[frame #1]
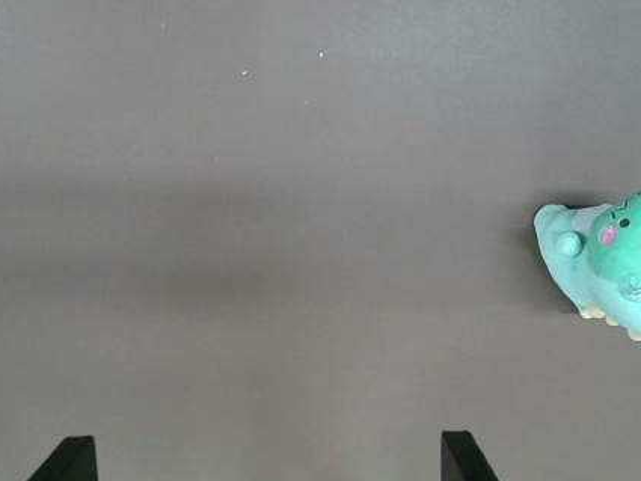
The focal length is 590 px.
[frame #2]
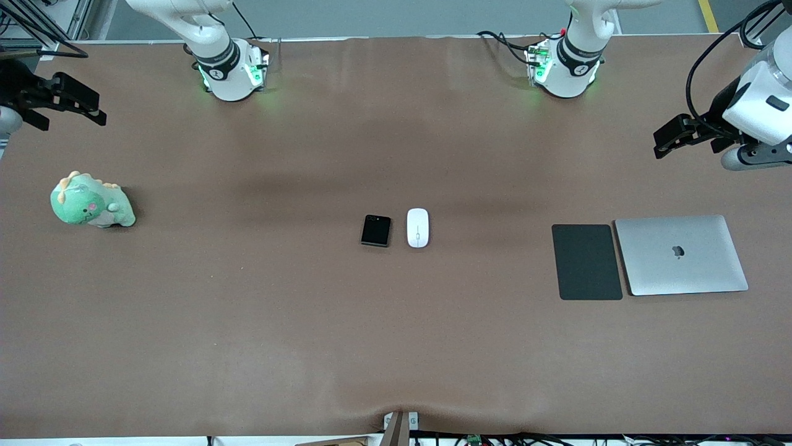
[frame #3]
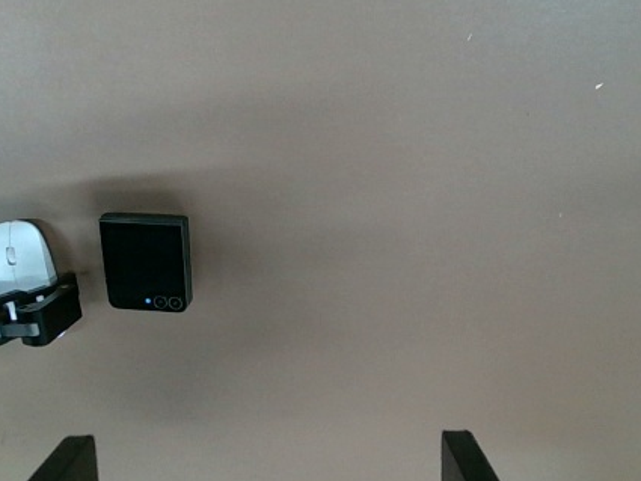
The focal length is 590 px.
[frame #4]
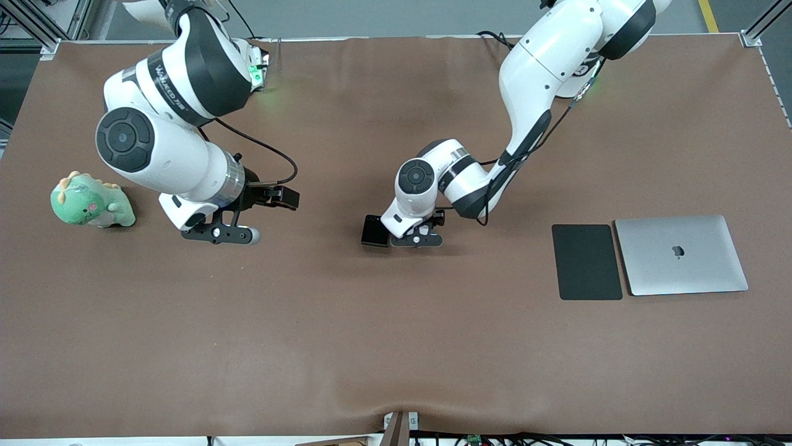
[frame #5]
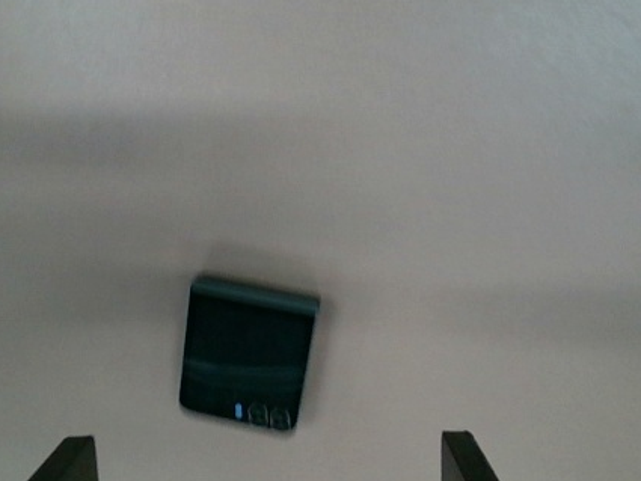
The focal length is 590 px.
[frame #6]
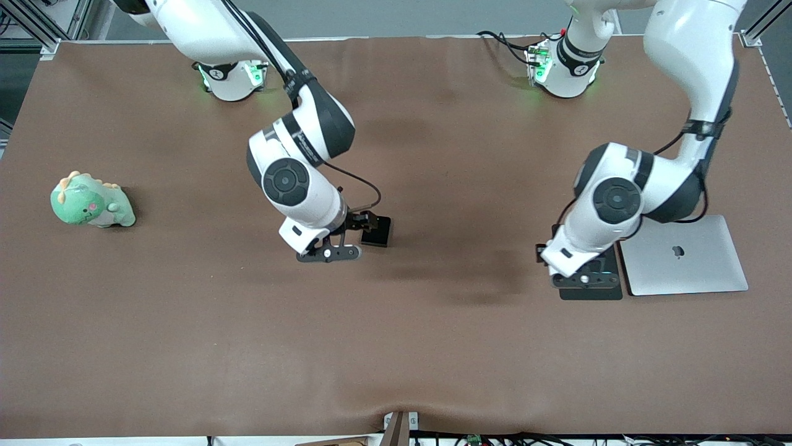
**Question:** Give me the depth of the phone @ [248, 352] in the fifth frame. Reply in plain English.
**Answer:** The estimated depth of the phone @ [248, 352] in the fifth frame from the camera is 0.321m.

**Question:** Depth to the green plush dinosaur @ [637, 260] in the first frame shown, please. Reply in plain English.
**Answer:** Seen from the camera, the green plush dinosaur @ [637, 260] in the first frame shown lies at a depth of 0.484m.

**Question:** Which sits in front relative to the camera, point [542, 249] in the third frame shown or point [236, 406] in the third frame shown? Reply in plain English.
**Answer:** For point [542, 249] in the third frame shown versus point [236, 406] in the third frame shown, closer to the camera is point [542, 249] in the third frame shown.

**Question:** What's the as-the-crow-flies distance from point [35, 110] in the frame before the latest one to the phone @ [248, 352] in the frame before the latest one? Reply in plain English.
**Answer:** Going straight from point [35, 110] in the frame before the latest one to the phone @ [248, 352] in the frame before the latest one covers 0.177m.

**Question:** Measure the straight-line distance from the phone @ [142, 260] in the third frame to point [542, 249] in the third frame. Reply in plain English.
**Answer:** The vector from the phone @ [142, 260] in the third frame to point [542, 249] in the third frame has a length of 0.325m.

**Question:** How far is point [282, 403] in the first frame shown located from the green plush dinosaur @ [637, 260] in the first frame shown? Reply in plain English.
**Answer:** Measured in 3D, the distance from point [282, 403] in the first frame shown to the green plush dinosaur @ [637, 260] in the first frame shown is 0.423m.

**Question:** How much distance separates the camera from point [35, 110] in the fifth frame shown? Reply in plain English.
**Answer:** The scene depth at point [35, 110] in the fifth frame shown is 0.316m.

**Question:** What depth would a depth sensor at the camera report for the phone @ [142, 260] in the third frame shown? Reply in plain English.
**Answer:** The scene depth at the phone @ [142, 260] in the third frame shown is 0.486m.

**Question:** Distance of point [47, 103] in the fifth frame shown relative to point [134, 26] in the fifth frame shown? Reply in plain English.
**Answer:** Point [134, 26] in the fifth frame shown and point [47, 103] in the fifth frame shown sit about 0.066m from each other.

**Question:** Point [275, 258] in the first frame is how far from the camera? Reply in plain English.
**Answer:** The depth of point [275, 258] in the first frame is 0.667m.

